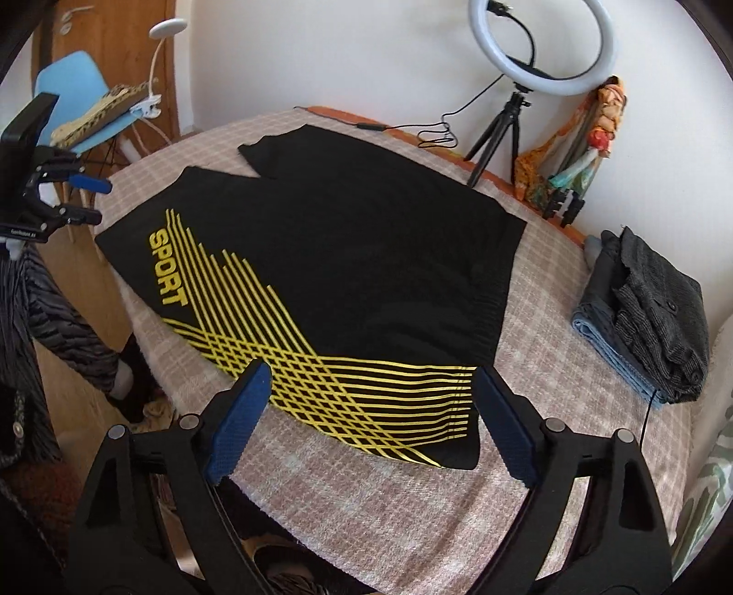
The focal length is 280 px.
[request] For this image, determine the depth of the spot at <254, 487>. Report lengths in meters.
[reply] About 0.149 m from the camera.
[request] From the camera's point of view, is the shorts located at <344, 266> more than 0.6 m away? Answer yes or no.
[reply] no
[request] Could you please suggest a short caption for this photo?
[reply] Robot grippers handling clothes on a table
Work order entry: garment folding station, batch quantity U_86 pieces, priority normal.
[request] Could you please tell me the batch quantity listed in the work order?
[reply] The batch quantity listed is U_86 pieces.
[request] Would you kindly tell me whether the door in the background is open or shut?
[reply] The door appears to be shut.
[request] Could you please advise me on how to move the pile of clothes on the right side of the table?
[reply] Support the pile from underneath and keep it level so that it stays neat.
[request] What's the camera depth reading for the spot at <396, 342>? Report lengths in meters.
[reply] Depth: 0.230 m.
